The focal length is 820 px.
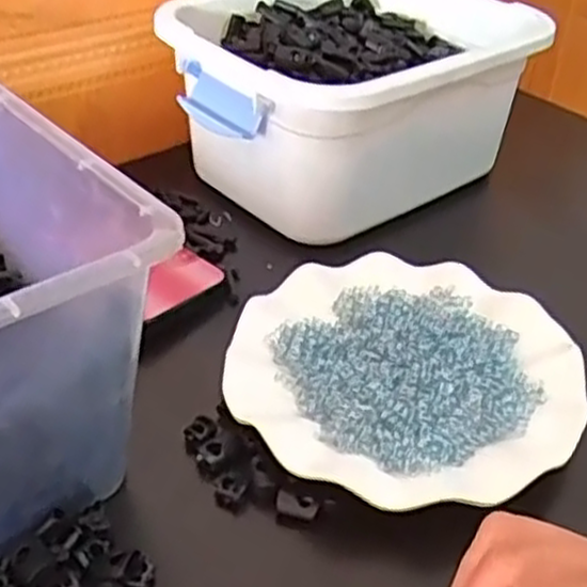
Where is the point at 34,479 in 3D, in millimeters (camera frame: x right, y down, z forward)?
(-106, 76, 342)

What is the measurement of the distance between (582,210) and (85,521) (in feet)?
1.417

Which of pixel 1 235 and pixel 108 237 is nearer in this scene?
pixel 108 237

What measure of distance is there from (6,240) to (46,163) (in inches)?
2.98

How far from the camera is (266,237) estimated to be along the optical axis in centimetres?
55.6

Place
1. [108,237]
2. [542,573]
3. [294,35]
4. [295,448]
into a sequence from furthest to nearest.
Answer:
[294,35] → [295,448] → [108,237] → [542,573]

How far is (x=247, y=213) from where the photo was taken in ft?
1.881

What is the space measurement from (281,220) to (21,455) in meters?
0.271

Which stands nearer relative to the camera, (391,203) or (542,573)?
(542,573)

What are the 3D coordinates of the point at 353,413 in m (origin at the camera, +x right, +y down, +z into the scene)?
(0.030, 0.060, 0.407)

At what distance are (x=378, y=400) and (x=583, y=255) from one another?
0.261 m

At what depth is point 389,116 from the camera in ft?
1.632

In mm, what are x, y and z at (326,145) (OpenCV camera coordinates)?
(20, -90, 501)

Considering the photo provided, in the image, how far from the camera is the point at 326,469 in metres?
0.385

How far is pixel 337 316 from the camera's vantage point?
47.2cm

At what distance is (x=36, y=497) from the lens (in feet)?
1.150

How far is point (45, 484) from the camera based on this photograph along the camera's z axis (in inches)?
13.75

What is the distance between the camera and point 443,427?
403mm

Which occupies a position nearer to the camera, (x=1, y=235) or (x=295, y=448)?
(x=295, y=448)

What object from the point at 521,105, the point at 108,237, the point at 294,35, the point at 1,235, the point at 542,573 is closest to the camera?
the point at 542,573

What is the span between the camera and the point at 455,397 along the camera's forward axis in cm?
41.8

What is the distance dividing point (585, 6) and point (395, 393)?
983 millimetres

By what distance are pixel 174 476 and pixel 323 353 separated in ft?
0.328
